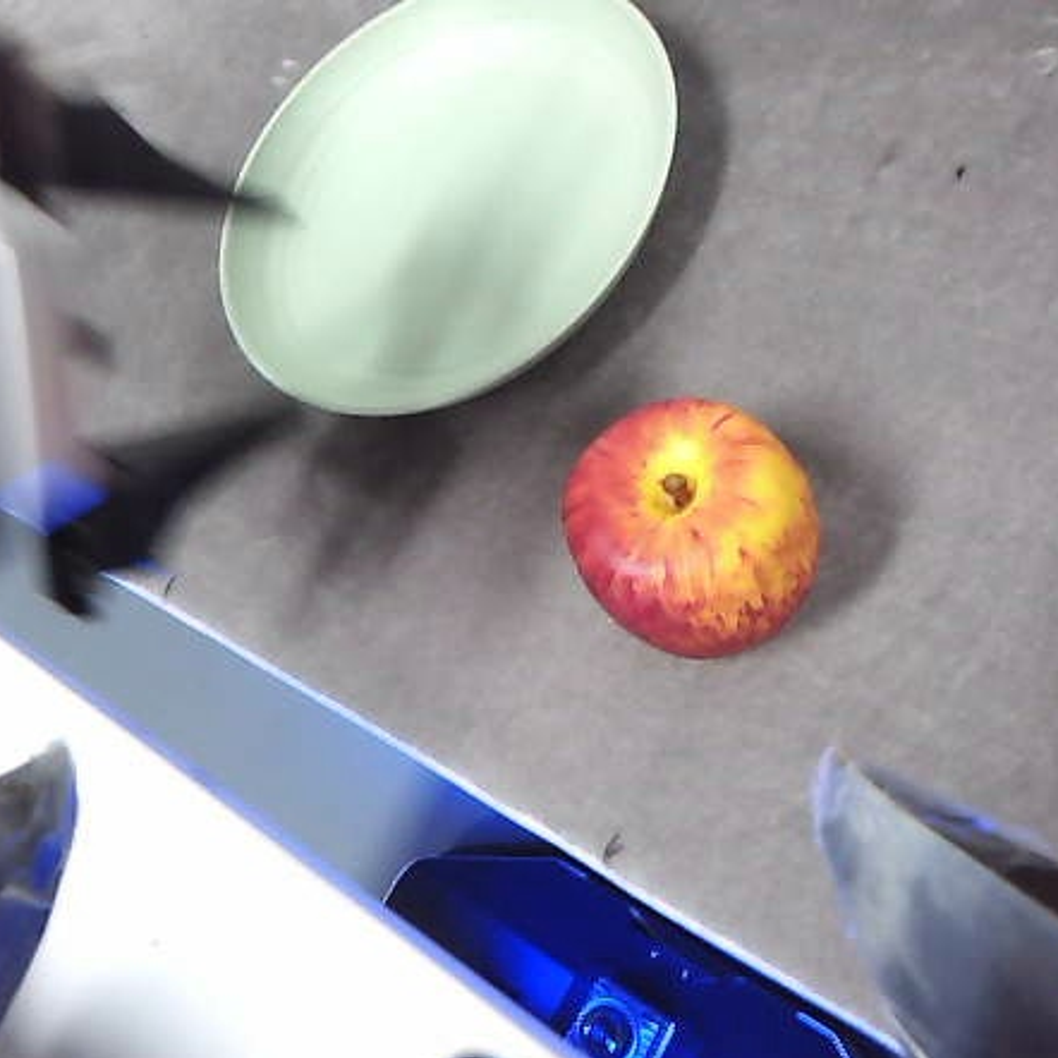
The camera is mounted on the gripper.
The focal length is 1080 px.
Side to side, the width of the apple is about eight centimetres.
The range from the camera to the plate is forty-five centimetres.
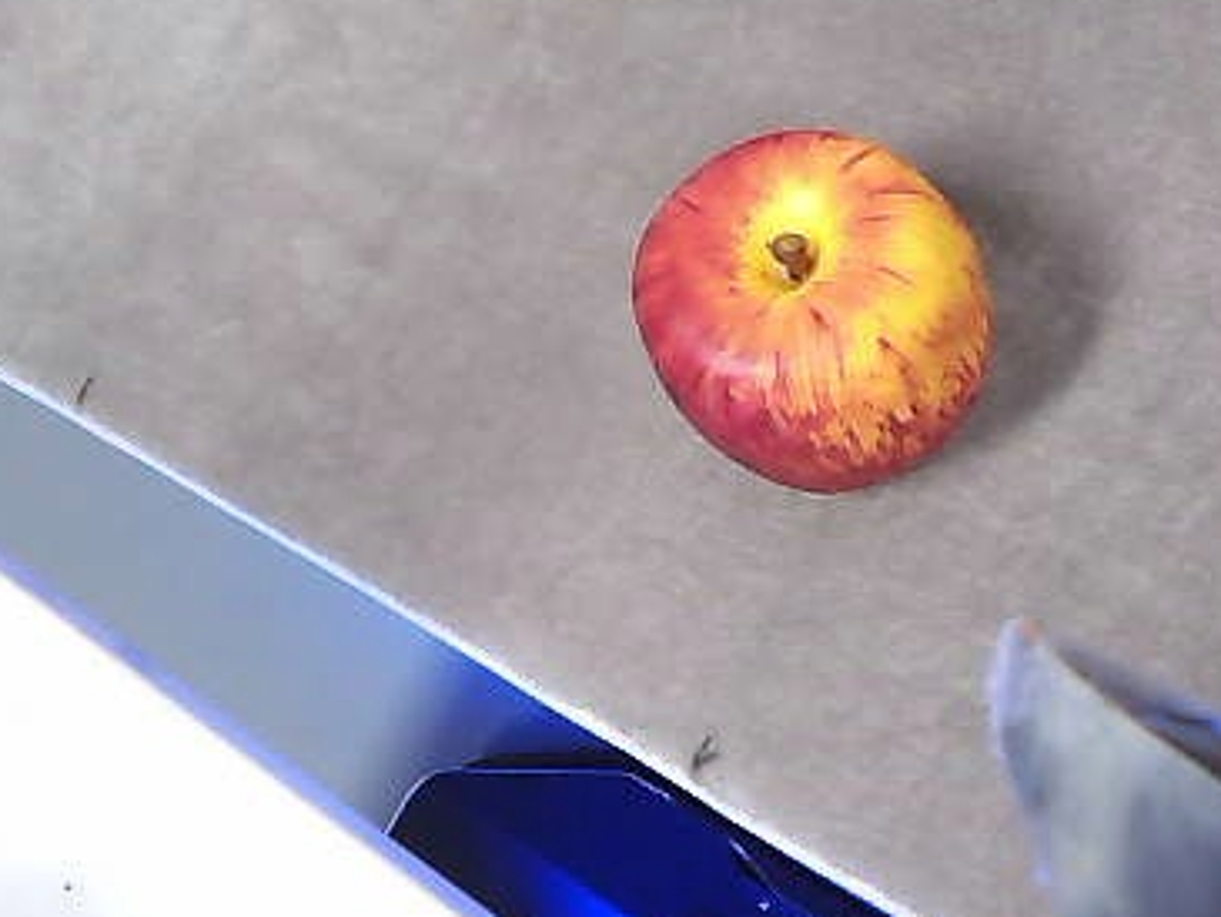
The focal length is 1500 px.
The range from the camera to the apple is twenty-nine centimetres.
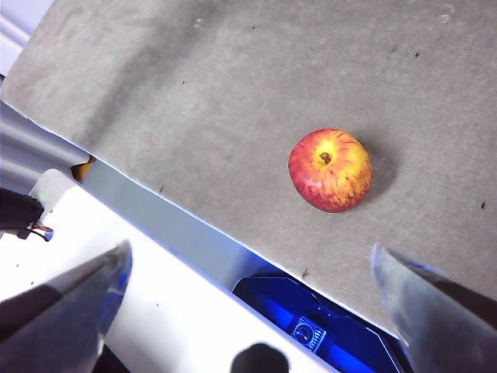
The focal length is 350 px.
The range from the camera to the apple is twenty-nine centimetres.
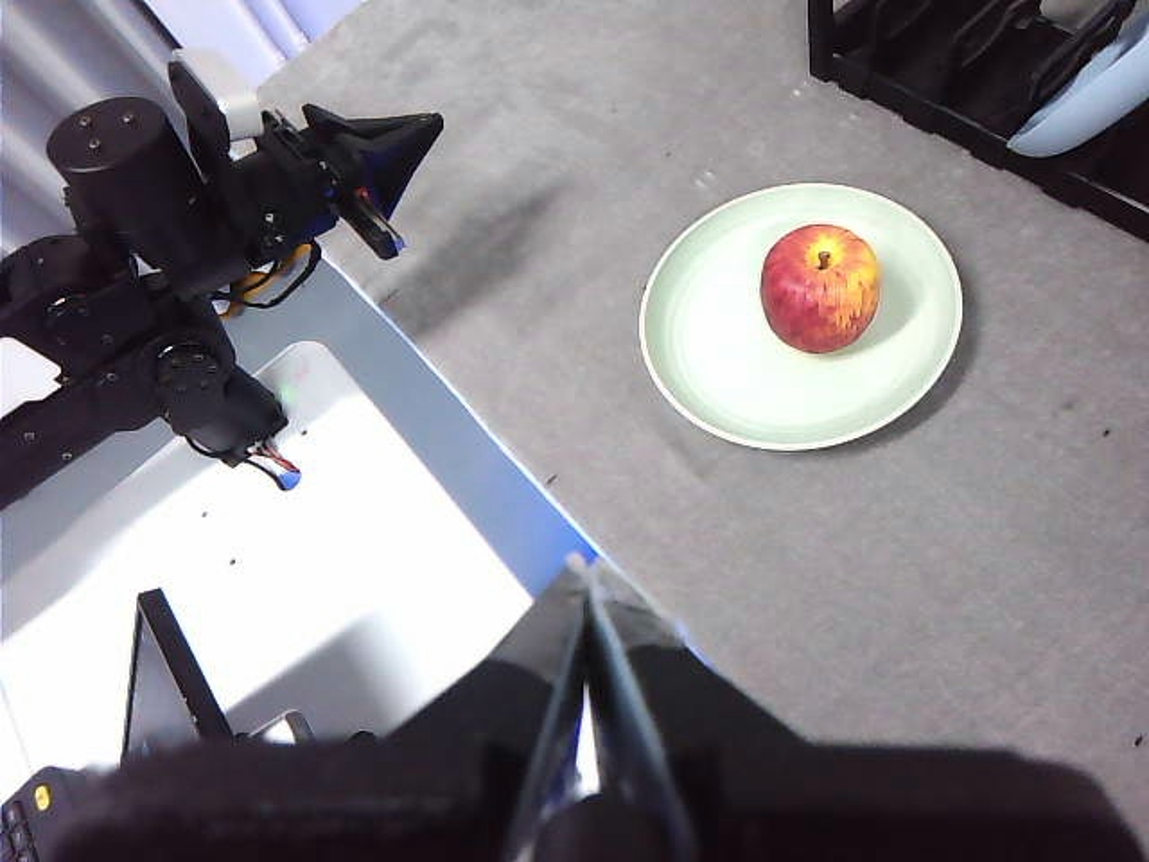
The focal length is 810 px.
The range from the camera to the plate is fifty-four centimetres.
